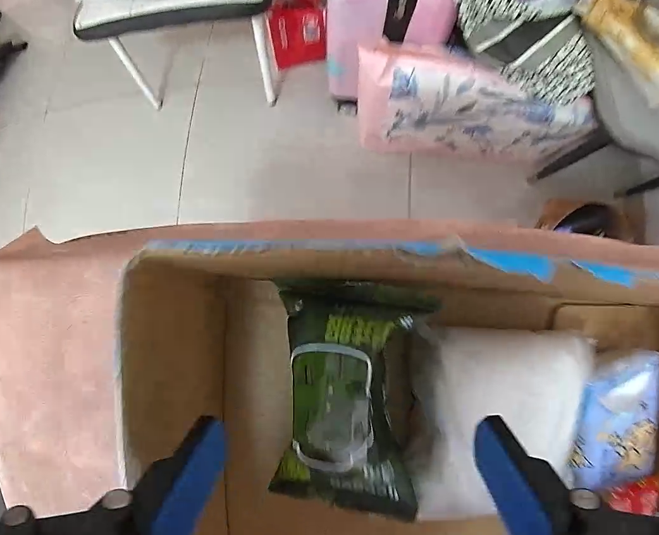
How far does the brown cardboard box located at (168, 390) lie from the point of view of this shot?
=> ~141 mm
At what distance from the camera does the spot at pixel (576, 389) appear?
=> ~167 mm
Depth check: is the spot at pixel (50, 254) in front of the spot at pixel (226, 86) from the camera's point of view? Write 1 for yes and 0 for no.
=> 1
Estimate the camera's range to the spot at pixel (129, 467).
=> ~108 mm
